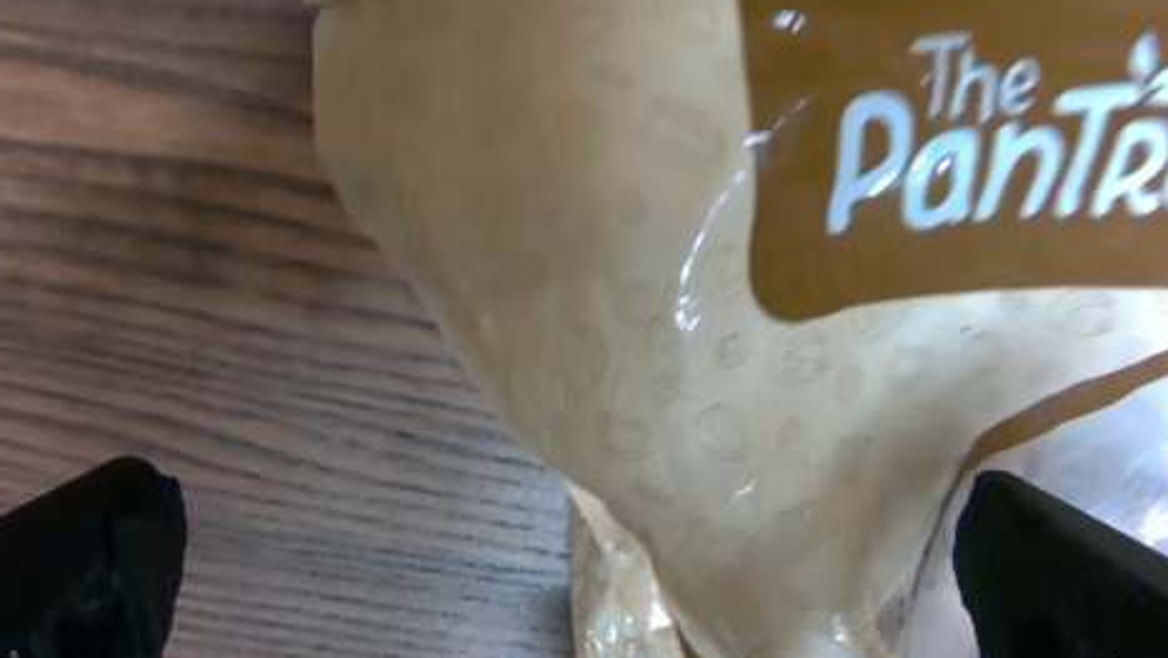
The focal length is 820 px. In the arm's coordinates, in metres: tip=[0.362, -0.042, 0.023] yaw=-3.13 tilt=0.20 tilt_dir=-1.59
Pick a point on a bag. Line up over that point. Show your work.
Bag: pixel (841, 123)
Spot straight below the gripper: (555, 390)
Offset right in the picture ~ 0.026 m
Offset up in the picture ~ 0.047 m
Picture right, in the arm's axes = (cos(yaw), sin(yaw)) = (cos(-3.13), sin(-3.13)) = (-1.000, -0.012)
Picture up, in the arm's axes = (-sin(yaw), cos(yaw)) = (0.012, -1.000)
Move = offset right * picture right + offset up * picture up = 0.026 * (-1.000, -0.012) + 0.047 * (0.012, -1.000) = (-0.025, -0.047) m
New position = tip + move = (0.362, -0.042) + (-0.025, -0.047) = (0.337, -0.089) m
Distance to move = sqrt((-0.025)**2 + (-0.047)**2) = 0.053 m
Already lined up (within 0.02 m)? 0.053 >= 0.02, so no
